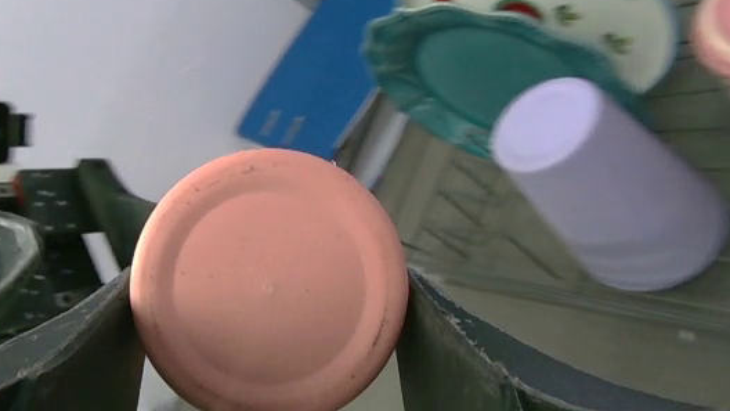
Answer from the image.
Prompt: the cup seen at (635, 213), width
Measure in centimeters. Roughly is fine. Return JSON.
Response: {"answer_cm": 7}

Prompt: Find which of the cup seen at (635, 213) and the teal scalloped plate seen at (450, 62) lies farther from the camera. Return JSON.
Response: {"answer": "teal scalloped plate"}

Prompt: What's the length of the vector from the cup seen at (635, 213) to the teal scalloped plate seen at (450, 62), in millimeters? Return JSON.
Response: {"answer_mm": 173}

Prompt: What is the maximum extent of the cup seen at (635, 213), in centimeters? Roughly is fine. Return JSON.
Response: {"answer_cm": 15}

